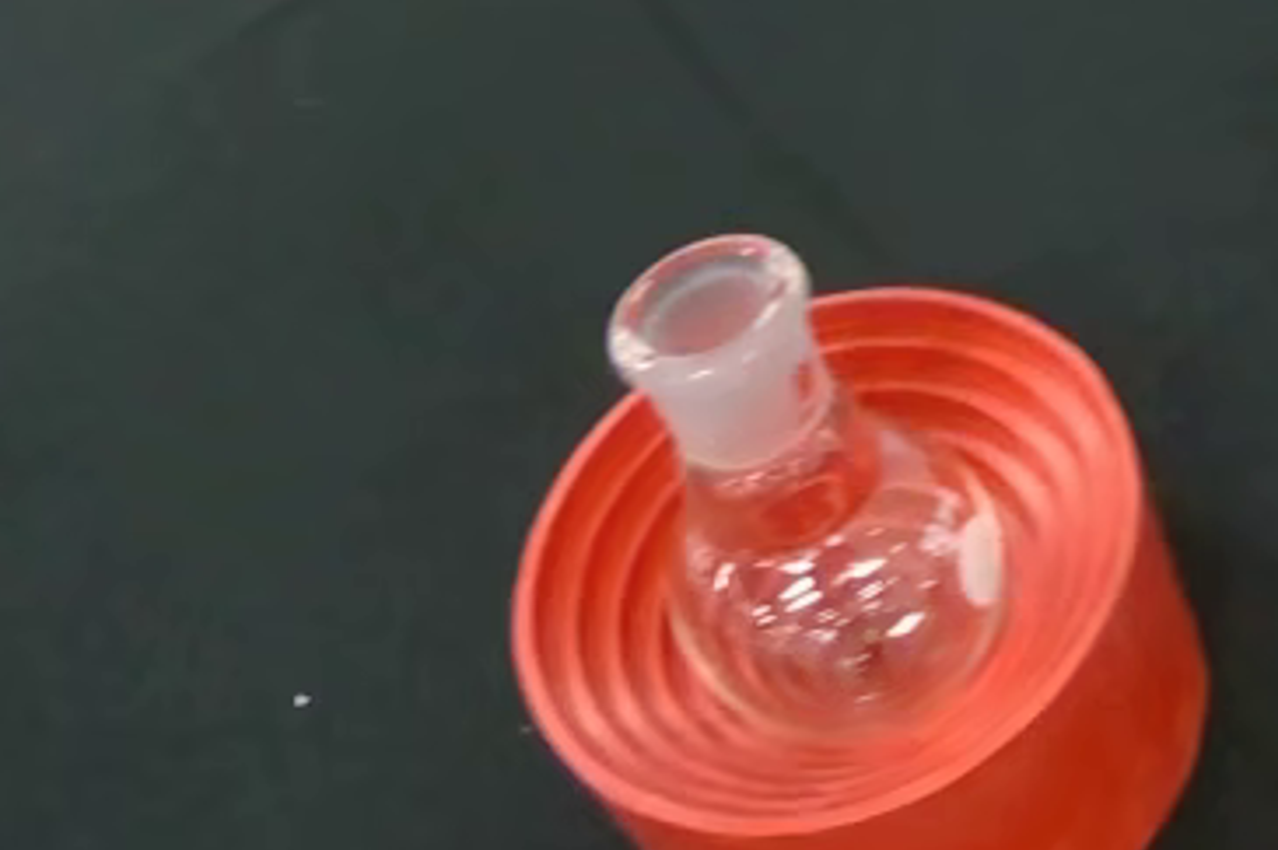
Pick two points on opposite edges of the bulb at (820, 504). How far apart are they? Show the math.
Physical size ~ 7.1 cm
Edge pixels: (757, 239), (874, 729)
Size in pixels = sqrt((874 - 757)**2 + (729 - 239)**2) = 504 px
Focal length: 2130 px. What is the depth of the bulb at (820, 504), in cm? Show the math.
Distance from the camera = focal length * physical size / size in pixels = 2130 * 7.1 / 504 = 30.0 cm
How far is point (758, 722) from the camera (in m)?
0.311
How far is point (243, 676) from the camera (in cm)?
40.8
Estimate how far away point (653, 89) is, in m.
0.458
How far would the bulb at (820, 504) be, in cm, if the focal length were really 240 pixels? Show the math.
Distance from the camera = focal length * physical size / size in pixels = 240 * 7.1 / 504 = 3.4 cm
